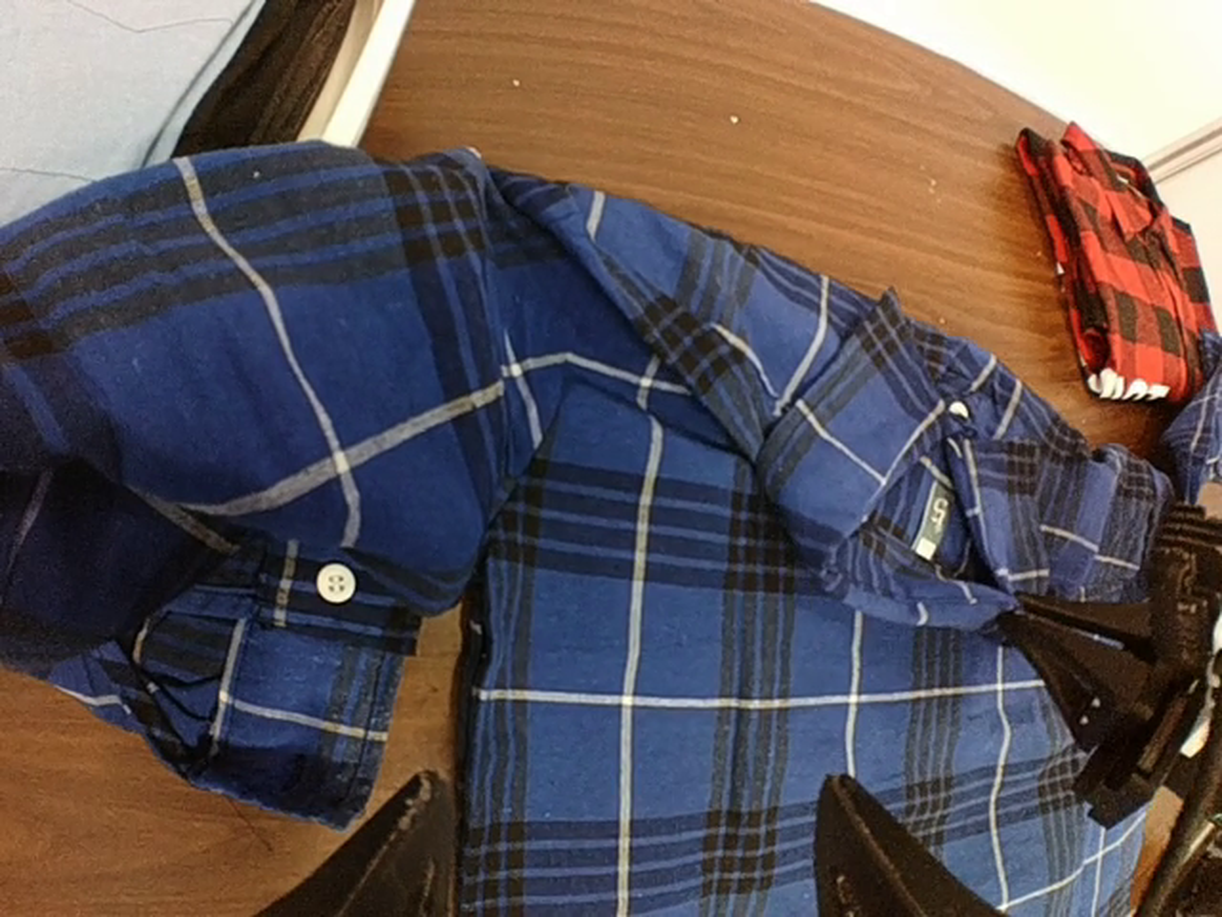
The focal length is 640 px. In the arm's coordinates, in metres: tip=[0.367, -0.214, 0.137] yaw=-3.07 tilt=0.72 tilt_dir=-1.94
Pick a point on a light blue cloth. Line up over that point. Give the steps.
Light blue cloth: at (146, 52)
Where the gripper would land: (507, 706)
Offset right in the image ≈ -0.153 m
Offset up in the image ≈ 0.202 m
Image right, in the arm's axes = (cos(yaw), sin(yaw)) = (cos(-3.07), sin(-3.07)) = (-0.997, -0.072)
Image up, in the arm's axes = (-sin(yaw), cos(yaw)) = (0.072, -0.997)
Move = offset right * image right + offset up * image up = -0.153 * (-0.997, -0.072) + 0.202 * (0.072, -0.997) = (0.167, -0.190) m
Goal = tip + move = (0.367, -0.214) + (0.167, -0.190) = (0.534, -0.404) m
Distance to move = sqrt(0.167^2 + (-0.190)^2) = 0.253 m
Lined up before moving (within 0.02 m)? 0.253 >= 0.02, so no
